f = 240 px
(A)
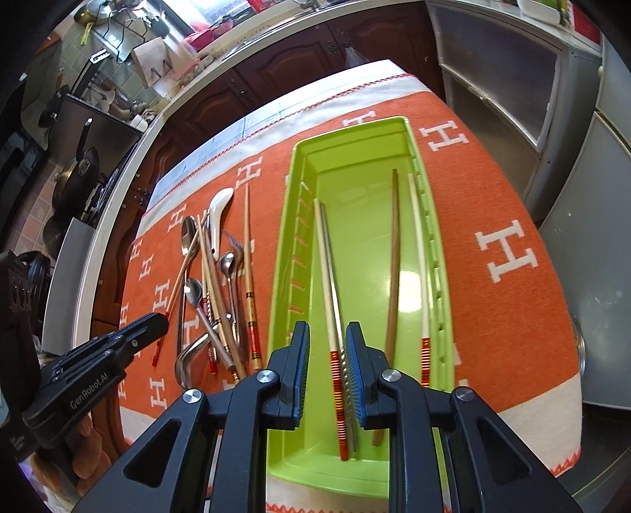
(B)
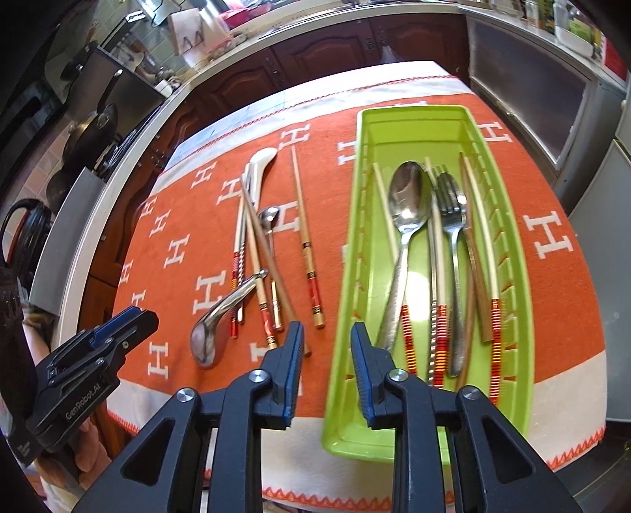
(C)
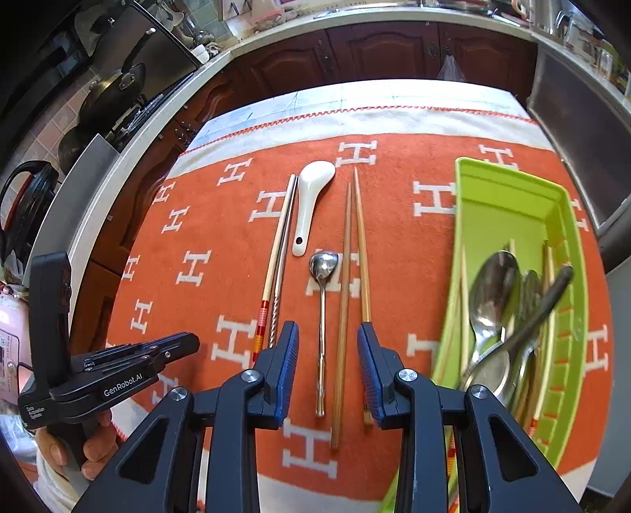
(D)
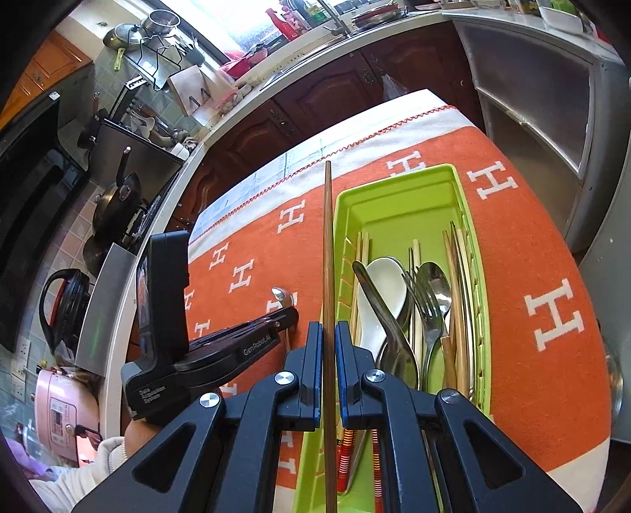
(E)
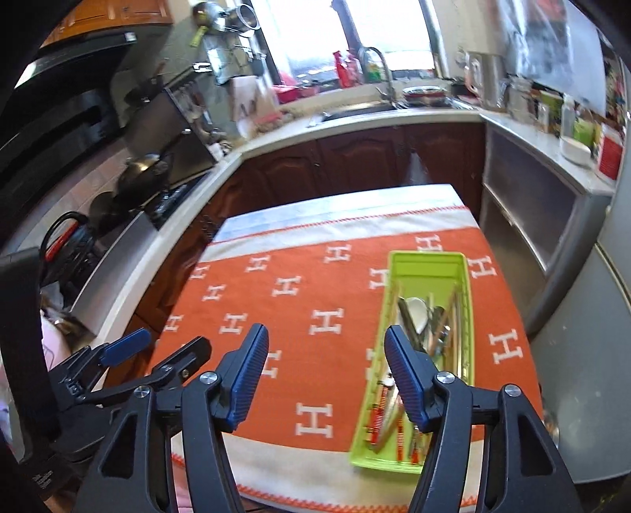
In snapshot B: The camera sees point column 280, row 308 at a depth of 20 centimetres.
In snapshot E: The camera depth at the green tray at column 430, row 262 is 36 centimetres.
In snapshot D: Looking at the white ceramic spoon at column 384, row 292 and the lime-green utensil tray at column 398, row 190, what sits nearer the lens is the white ceramic spoon.
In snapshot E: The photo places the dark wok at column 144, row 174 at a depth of 62 centimetres.
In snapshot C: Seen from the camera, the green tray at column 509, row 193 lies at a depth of 17 centimetres.
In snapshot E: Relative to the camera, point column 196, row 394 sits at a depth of 7 centimetres.
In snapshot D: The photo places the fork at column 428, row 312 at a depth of 17 centimetres.
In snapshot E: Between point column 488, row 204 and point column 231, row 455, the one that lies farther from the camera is point column 488, row 204.
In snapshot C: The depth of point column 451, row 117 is 25 centimetres.
